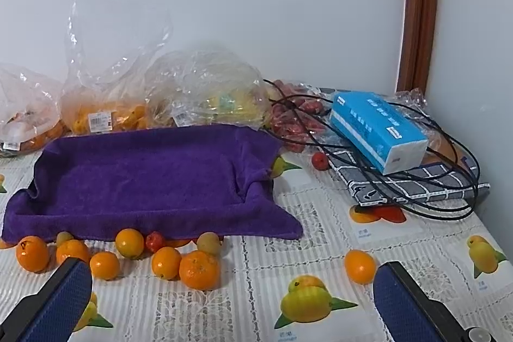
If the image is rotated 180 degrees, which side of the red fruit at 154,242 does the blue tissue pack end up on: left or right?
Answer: left
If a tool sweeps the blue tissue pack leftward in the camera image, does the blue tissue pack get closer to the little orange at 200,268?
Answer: yes
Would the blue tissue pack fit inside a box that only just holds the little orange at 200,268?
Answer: no
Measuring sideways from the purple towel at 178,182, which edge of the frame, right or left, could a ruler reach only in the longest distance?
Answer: right
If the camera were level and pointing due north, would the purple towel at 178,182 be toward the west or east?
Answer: west
